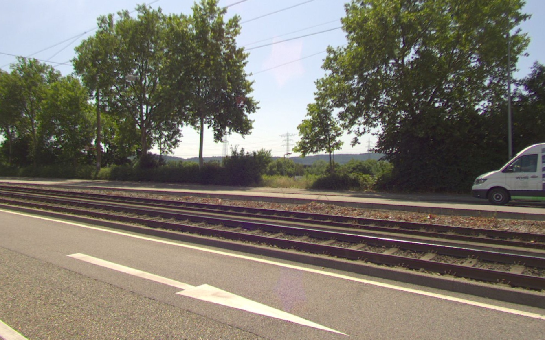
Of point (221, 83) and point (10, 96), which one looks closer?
point (221, 83)

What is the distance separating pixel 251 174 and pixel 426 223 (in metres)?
22.9

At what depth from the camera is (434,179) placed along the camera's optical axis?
2539 centimetres

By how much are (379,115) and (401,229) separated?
16557mm

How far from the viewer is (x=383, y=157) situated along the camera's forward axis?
91.0 feet

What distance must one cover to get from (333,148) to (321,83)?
4752mm

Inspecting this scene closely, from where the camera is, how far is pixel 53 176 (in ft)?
166

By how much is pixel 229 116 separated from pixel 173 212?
2237cm

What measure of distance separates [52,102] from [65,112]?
2.49 m

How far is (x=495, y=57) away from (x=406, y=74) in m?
4.78

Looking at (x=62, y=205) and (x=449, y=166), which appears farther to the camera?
(x=449, y=166)

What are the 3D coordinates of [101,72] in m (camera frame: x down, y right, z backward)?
(-8.92, -16.11, -36.86)

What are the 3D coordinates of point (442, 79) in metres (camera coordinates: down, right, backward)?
(-5.72, 10.88, -27.01)

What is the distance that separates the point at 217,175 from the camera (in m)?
35.1

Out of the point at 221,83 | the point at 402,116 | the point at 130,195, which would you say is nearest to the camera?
the point at 130,195

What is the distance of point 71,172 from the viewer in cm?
4851

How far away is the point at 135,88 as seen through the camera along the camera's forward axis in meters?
45.3

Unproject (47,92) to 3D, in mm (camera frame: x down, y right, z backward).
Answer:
(-9646, -28809, -49684)

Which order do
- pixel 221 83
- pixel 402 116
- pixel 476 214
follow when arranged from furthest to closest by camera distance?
pixel 221 83
pixel 402 116
pixel 476 214

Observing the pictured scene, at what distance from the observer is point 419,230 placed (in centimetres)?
1078

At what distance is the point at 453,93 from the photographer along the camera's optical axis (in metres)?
25.1

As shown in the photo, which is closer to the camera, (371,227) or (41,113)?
(371,227)

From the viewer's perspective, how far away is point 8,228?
29.0 feet
